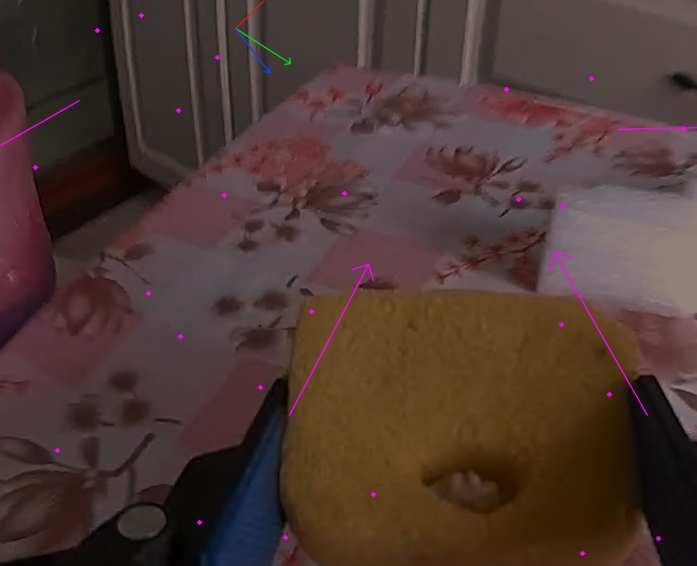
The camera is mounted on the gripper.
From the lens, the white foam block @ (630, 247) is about 28.7cm away.
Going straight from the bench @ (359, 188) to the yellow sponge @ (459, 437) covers 30.6cm.
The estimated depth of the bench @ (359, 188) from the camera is 40.0cm.
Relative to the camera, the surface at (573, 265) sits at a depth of 29.9cm.
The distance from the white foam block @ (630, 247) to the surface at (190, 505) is 25.4cm.
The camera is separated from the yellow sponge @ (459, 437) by 10.5cm.
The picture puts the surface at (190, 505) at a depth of 8.8cm.
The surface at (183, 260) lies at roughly 34.7cm from the camera.
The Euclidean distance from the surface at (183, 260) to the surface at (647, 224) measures 23.4cm.
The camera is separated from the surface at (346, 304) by 12.3cm.
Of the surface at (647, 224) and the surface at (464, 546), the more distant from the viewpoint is the surface at (647, 224).
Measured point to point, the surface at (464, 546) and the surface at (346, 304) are 4.9cm apart.
